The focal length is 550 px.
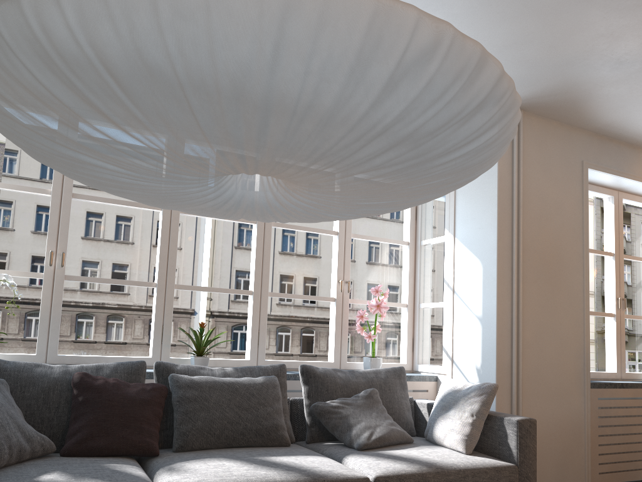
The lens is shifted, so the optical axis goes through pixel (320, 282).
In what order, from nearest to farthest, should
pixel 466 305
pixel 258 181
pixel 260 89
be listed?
pixel 260 89 → pixel 258 181 → pixel 466 305

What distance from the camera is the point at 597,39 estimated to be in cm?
312

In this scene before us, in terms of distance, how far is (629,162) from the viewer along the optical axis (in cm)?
466

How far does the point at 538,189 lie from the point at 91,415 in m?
3.37

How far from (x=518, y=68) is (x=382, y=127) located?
2746 millimetres

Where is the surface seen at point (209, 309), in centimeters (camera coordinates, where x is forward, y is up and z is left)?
(5390, -256, 1082)

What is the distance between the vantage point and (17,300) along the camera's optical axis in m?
53.7

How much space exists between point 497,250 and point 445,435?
54.5 inches

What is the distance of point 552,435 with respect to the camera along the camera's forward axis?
4.00 meters

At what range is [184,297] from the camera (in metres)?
56.0

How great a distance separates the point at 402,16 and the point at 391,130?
261 millimetres

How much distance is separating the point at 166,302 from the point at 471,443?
2.15m

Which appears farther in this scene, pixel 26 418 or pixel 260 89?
pixel 26 418

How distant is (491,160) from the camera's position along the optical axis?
1551 mm

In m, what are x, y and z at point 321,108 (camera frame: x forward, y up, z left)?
(1.10, 0.35, 0.00)

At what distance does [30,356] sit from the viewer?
3373 mm

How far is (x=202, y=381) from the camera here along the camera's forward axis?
10.2ft

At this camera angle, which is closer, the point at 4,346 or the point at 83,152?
the point at 83,152

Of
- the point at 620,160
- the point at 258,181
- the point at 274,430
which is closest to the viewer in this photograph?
the point at 258,181

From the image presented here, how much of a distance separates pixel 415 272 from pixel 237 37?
3.89 metres

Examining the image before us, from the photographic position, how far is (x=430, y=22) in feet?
3.32

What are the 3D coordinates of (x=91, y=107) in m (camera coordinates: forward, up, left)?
(1.15, 0.36, 0.48)

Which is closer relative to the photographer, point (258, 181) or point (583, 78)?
point (258, 181)
